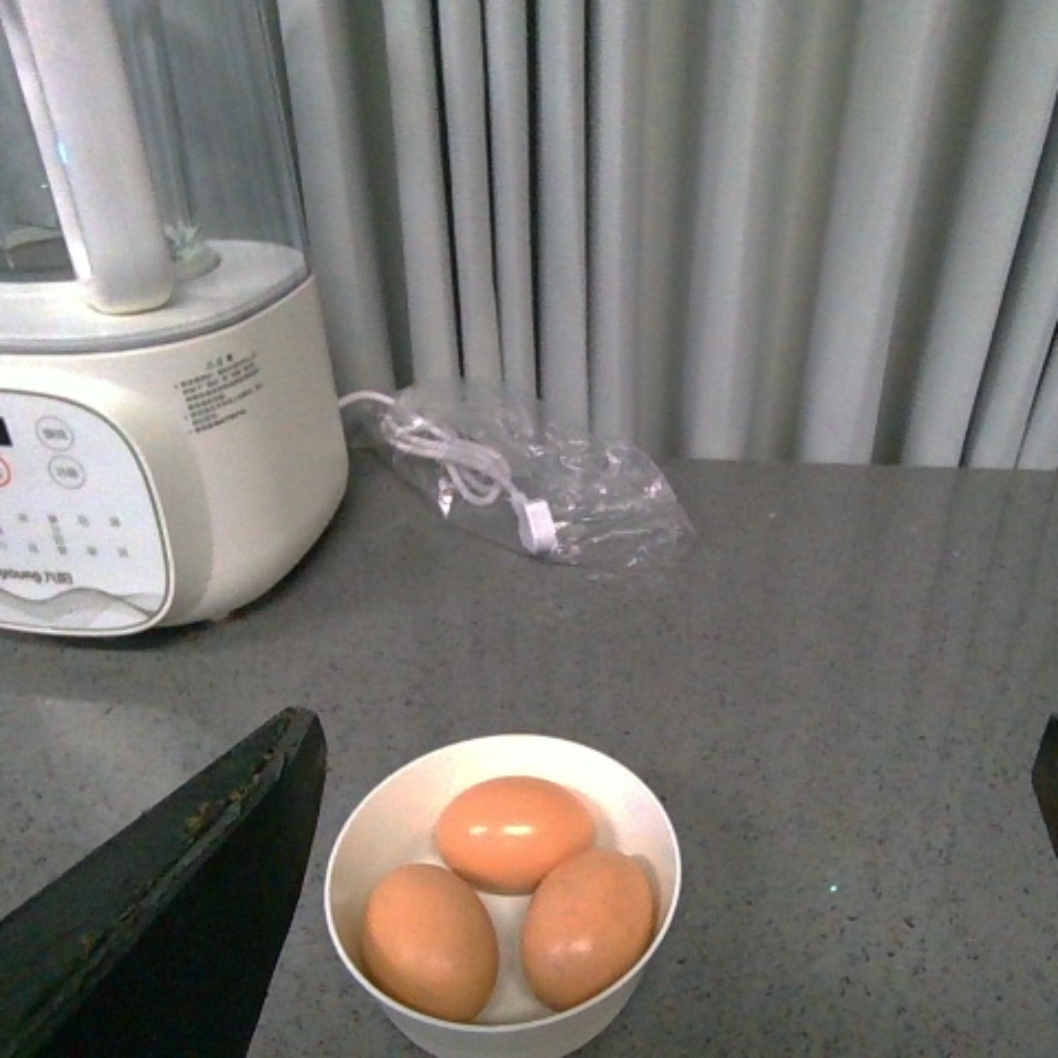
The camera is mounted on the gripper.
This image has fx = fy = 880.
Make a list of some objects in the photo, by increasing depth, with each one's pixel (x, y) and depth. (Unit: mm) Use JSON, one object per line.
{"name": "brown egg", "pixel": [428, 942], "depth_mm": 275}
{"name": "brown egg", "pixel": [591, 918], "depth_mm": 279}
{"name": "brown egg", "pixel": [505, 834], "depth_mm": 316}
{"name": "white bowl", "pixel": [391, 827], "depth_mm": 321}
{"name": "white power cord", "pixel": [479, 472], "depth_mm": 615}
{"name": "clear plastic bag", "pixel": [490, 459], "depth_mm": 616}

